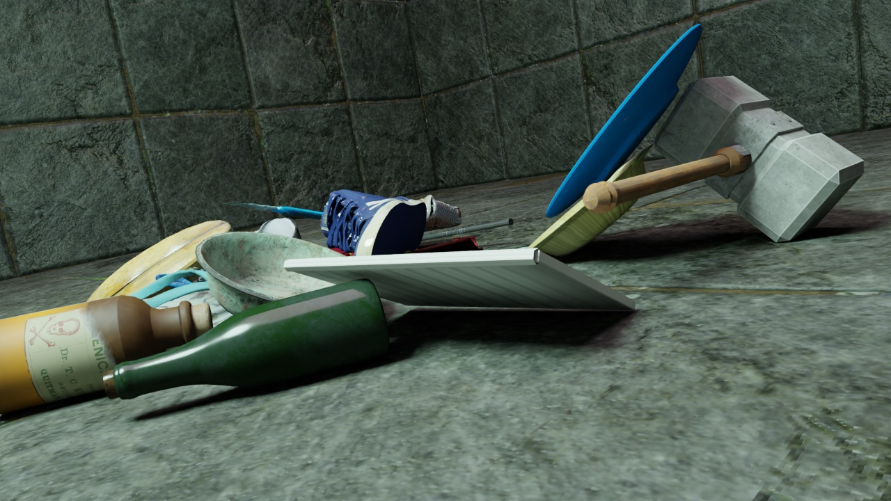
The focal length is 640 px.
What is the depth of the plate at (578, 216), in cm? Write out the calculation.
Edge pixels: (530, 245), (650, 148)
Physical span across the line of sight ≈ 17.0 cm
Span in pixels = √((650 - 530)² + (245 - 148)²) = 154 px
Distance = focal length × physical span / span in pixels = 640 × 17.0 / 154 = 70.6 cm
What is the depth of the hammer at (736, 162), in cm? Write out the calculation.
Edge pixels: (587, 187), (851, 187)
Physical span across the line of sight ≈ 22.5 cm
Span in pixels = 851 - 587 = 264 px
Distance = focal length × physical span / span in pixels = 640 × 22.5 / 264 = 54.5 cm
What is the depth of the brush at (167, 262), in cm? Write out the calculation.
Edge pixels: (88, 298), (231, 226)
Physical span across the line of sight ≈ 19.6 cm
Span in pixels = √((231 - 88)² + (298 - 226)²) = 160 px
Distance = focal length × physical span / span in pixels = 640 × 19.6 / 160 = 78.4 cm
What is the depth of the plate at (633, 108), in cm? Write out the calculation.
Edge pixels: (701, 25), (549, 217)
Physical span across the line of sight ≈ 23.9 cm
Span in pixels = √((701 - 549)² + (217 - 25)²) = 245 px
Distance = focal length × physical span / span in pixels = 640 × 23.9 / 245 = 62.4 cm
